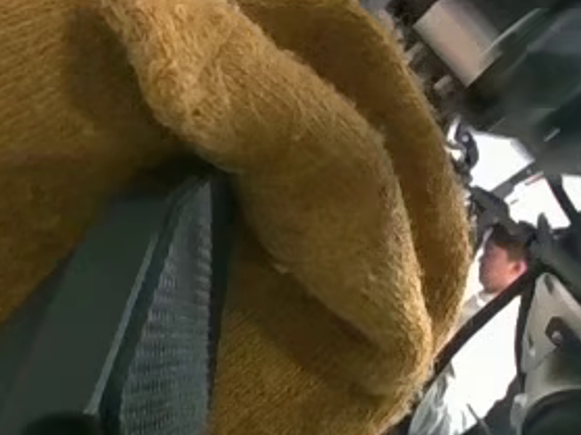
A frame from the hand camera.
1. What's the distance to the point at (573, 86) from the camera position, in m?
0.139
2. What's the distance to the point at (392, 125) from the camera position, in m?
0.108
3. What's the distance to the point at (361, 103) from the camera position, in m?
0.108
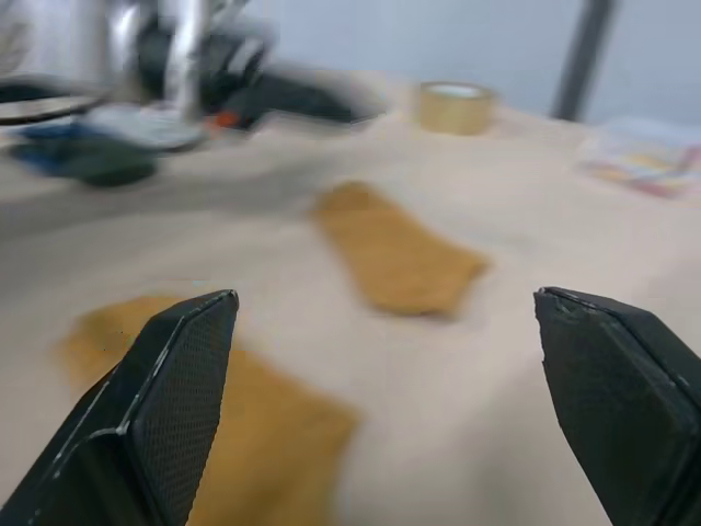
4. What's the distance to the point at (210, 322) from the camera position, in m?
0.086
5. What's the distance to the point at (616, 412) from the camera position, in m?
0.069
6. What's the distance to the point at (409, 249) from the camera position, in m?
0.293
